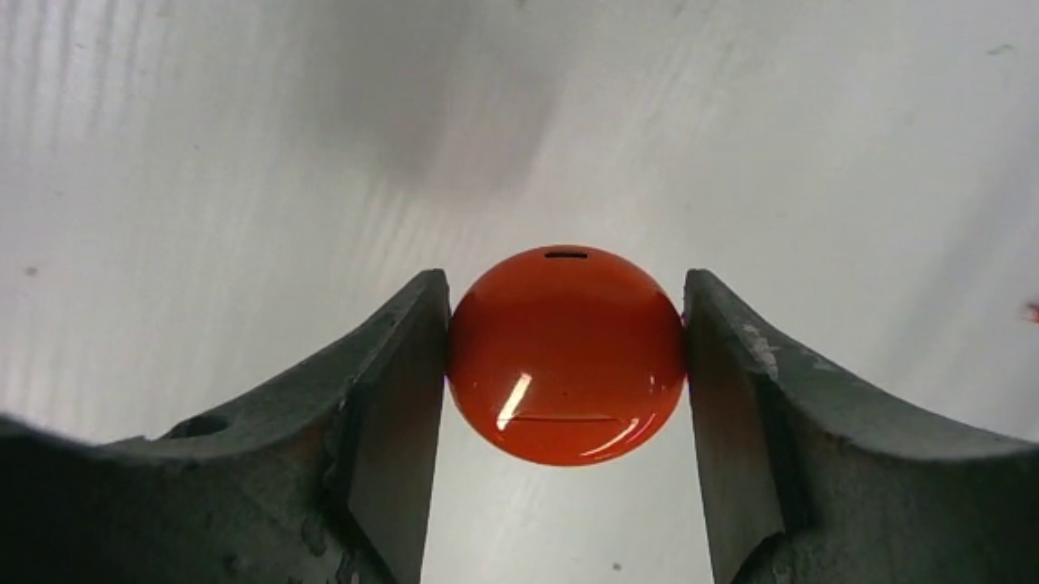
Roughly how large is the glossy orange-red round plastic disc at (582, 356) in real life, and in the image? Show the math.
Real size: about 4.5 cm
Endpoints: (450, 356), (682, 356)
Apparent size = 682 - 450 = 232 px
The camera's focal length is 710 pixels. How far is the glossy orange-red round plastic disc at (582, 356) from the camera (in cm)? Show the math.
Depth = focal length * real size / apparent size = 710 * 4.5 / 232 = 13.8 cm
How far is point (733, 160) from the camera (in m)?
0.216
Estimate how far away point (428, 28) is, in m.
0.166
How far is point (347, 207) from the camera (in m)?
0.180
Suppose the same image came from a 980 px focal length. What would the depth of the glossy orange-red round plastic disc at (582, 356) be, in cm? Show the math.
Depth = focal length * real size / apparent size = 980 * 4.5 / 232 = 19.0 cm
